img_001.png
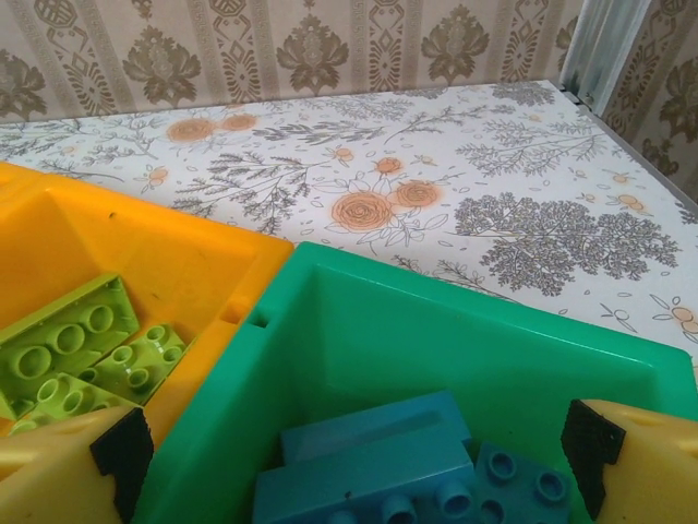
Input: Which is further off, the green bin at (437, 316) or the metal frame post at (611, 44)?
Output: That's the metal frame post.
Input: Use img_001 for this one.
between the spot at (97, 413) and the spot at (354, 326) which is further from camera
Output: The spot at (354, 326) is further away.
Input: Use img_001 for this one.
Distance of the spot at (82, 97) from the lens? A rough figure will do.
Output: Somewhere near 40 cm.
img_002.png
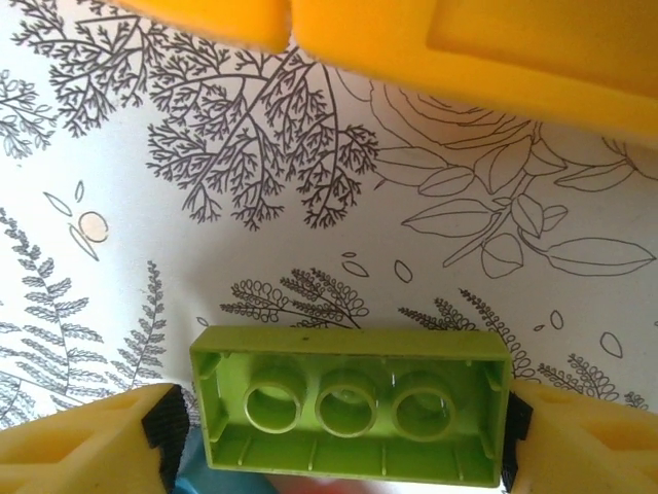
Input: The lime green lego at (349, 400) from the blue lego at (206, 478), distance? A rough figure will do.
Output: 4 cm
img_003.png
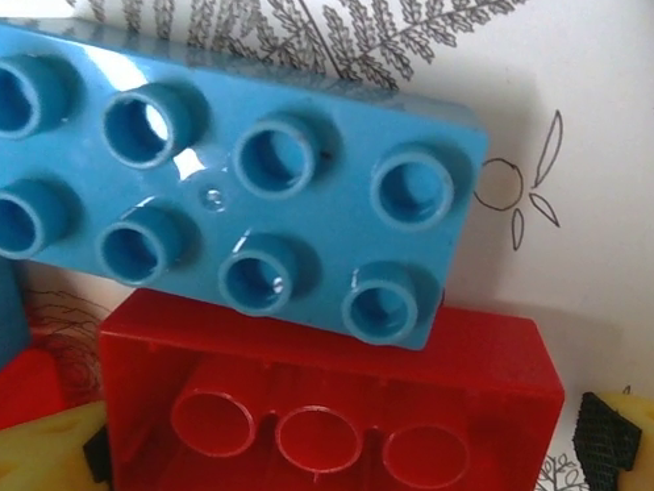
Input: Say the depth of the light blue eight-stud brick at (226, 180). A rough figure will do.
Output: 7 cm, roughly.
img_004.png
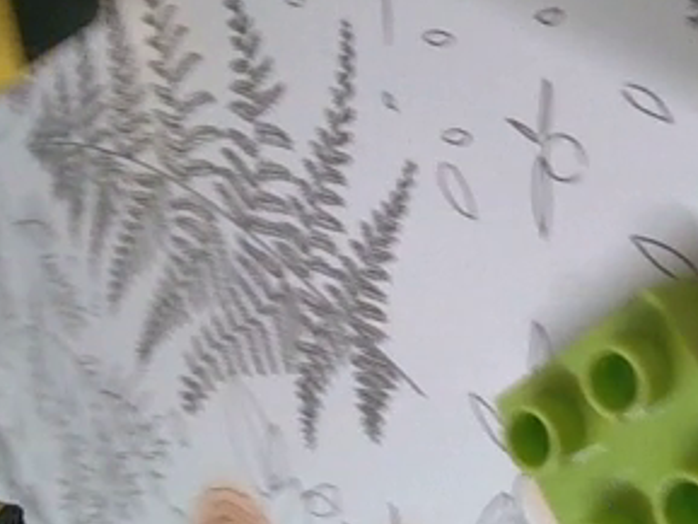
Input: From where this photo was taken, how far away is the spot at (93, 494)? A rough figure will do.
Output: Maybe 26 cm.
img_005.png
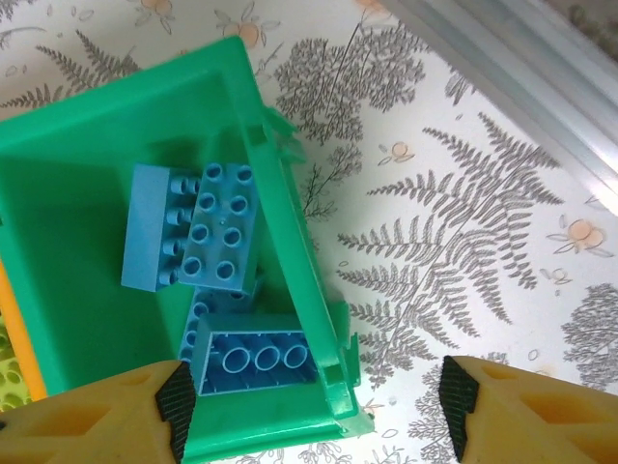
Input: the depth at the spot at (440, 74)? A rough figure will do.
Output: Somewhere near 19 cm.
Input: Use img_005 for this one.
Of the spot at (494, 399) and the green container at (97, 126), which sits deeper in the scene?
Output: The green container at (97, 126), I'd say.
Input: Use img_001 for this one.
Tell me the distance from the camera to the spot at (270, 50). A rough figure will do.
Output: Close to 39 cm.
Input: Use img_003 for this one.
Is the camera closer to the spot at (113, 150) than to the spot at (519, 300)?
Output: Yes.
